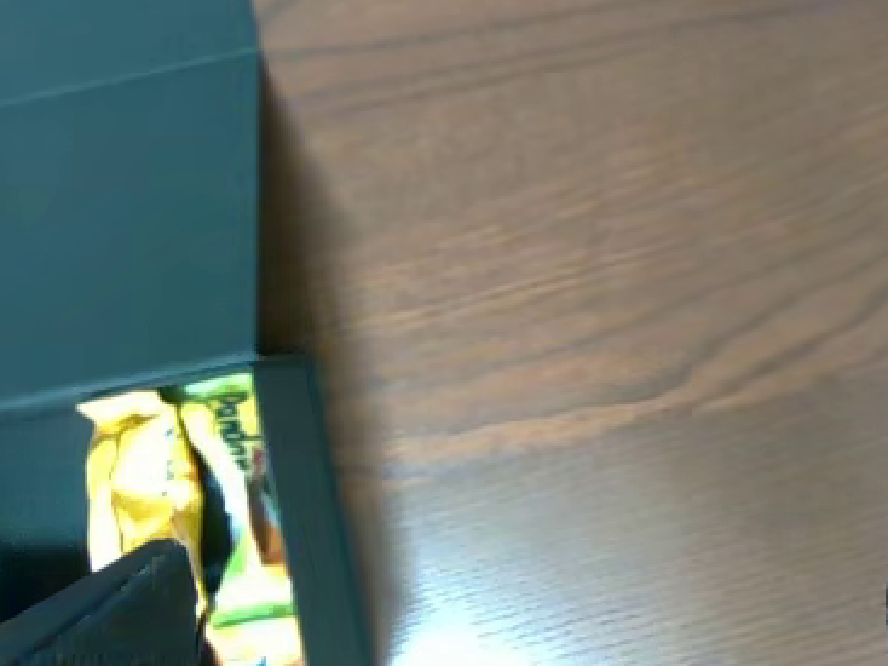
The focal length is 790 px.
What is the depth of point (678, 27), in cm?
41.2
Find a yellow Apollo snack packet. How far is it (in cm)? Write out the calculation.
Position in the image: (141, 468)
Edge pixels: (90, 508), (201, 500)
Span in pixels = sqrt((201 - 90)**2 + (508 - 500)**2) = 111 px
Actual span ~ 5.0 cm
Depth = focal length * actual span / span in pixels = 790 * 5.0 / 111 = 35.6 cm
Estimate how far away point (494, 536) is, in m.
0.40
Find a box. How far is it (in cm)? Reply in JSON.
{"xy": [56, 286], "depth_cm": 35.5}
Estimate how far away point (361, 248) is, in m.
0.41
